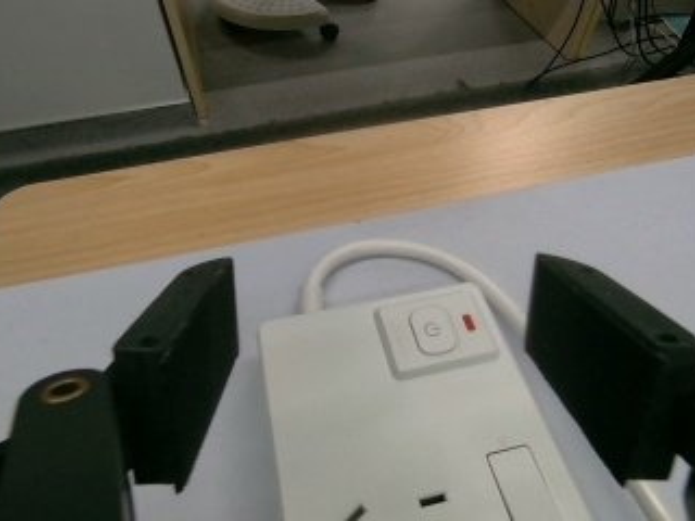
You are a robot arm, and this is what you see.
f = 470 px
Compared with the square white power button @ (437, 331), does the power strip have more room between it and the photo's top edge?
yes
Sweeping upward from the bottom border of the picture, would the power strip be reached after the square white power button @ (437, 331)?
no
